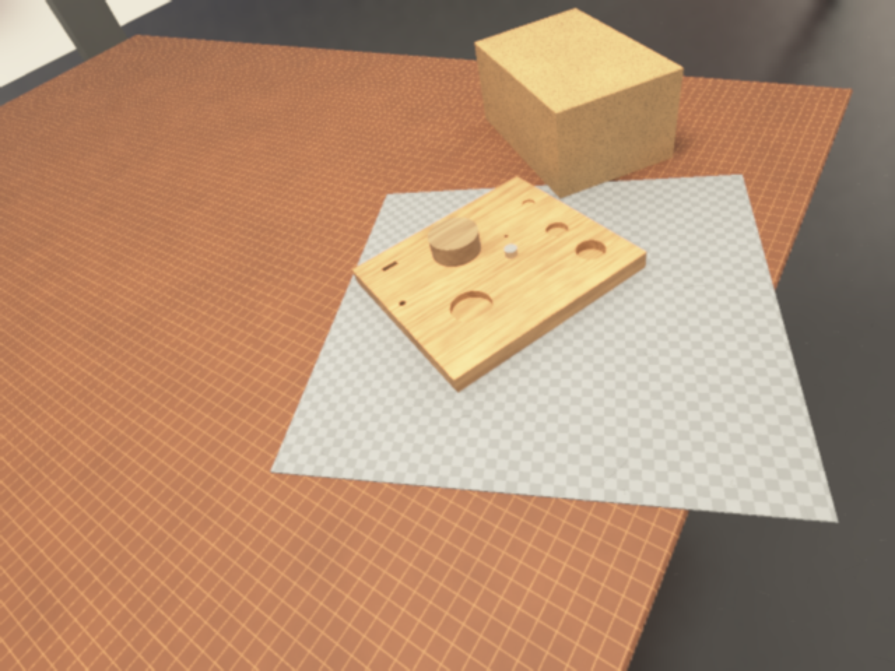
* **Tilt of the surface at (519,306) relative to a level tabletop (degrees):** 0 degrees
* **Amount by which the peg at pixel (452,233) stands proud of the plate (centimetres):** 2.1 centimetres
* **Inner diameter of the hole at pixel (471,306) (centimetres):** 3.8 centimetres
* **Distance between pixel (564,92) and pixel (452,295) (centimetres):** 23.3 centimetres
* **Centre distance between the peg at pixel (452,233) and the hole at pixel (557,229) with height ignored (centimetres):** 9.8 centimetres
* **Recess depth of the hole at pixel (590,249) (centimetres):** 1.1 centimetres
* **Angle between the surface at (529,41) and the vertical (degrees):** 90 degrees
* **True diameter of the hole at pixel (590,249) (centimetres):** 2.7 centimetres
